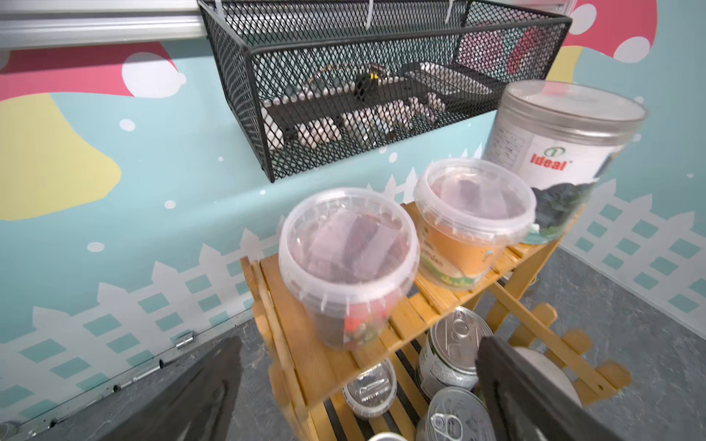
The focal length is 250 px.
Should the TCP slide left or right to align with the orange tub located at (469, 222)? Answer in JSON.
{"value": "right"}
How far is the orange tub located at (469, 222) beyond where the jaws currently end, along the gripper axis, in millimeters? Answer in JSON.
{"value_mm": 52}
